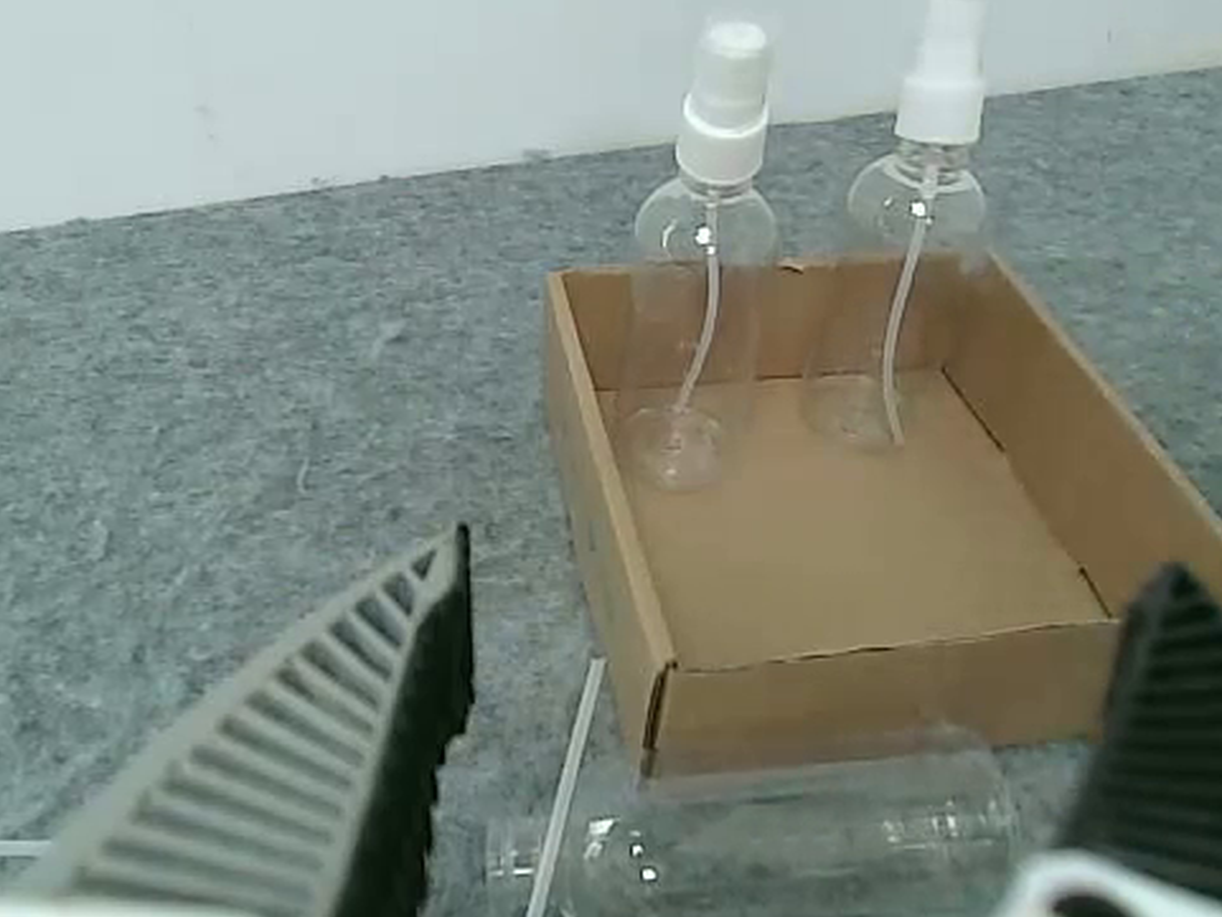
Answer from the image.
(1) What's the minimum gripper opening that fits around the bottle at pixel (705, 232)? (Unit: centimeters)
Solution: It's about 4.4 centimeters across.
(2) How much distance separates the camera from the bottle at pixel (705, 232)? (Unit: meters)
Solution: It's about 0.342 meters away.
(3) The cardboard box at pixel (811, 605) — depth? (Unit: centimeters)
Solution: 36.0 centimeters.
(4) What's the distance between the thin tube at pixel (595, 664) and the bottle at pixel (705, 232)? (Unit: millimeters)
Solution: ~131 millimeters
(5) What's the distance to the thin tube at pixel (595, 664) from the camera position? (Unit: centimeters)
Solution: Close to 33.1 centimeters.
